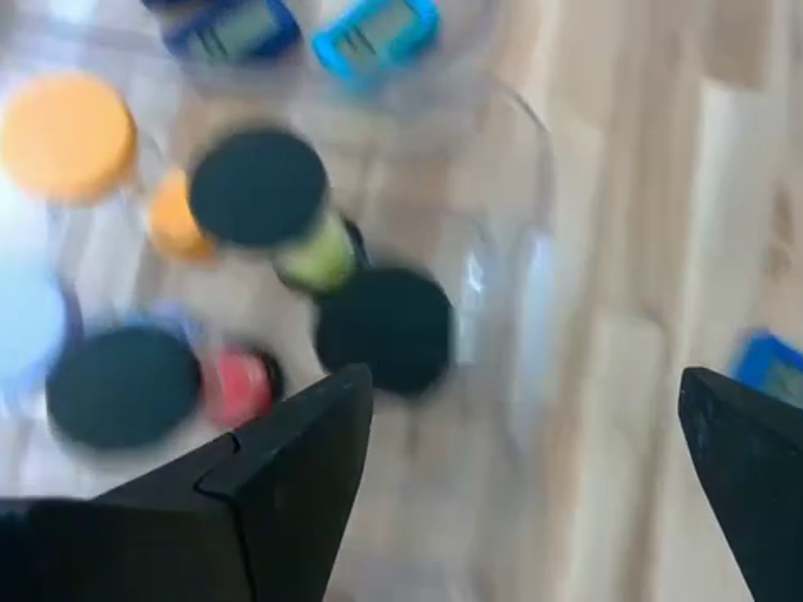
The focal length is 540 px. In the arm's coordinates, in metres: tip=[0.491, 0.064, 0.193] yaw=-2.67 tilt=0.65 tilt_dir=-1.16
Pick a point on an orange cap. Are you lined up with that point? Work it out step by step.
Orange cap: at (64, 127)
Going straight down, the gripper lands at: (483, 444)
Error right in the picture: about -0.146 m
Error up in the picture: about 0.096 m
Picture right, in the arm's axes = (cos(yaw), sin(yaw)) = (cos(-2.67), sin(-2.67)) = (-0.891, -0.454)
Picture up, in the arm's axes = (-sin(yaw), cos(yaw)) = (0.454, -0.891)
Move = error right * picture right + error up * picture up = -0.146 * (-0.891, -0.454) + 0.096 * (0.454, -0.891) = (0.174, -0.019) m
Target = tip + move = (0.491, 0.064) + (0.174, -0.019) = (0.665, 0.045) m
Length of the move = sqrt(0.174^2 + (-0.019)^2) = 0.175 m
Lined up (within 0.02 m)? 0.175 >= 0.02, so no
